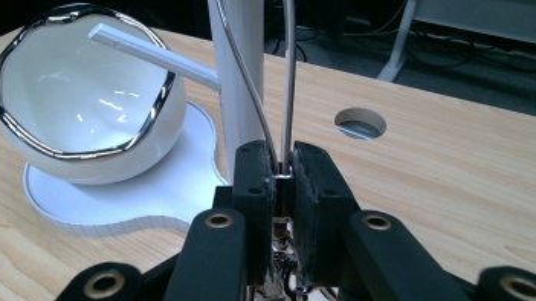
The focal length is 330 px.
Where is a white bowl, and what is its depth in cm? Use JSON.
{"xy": [89, 104], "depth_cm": 28.8}
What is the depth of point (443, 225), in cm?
24.5
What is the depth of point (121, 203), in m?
0.255
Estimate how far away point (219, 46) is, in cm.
10.4
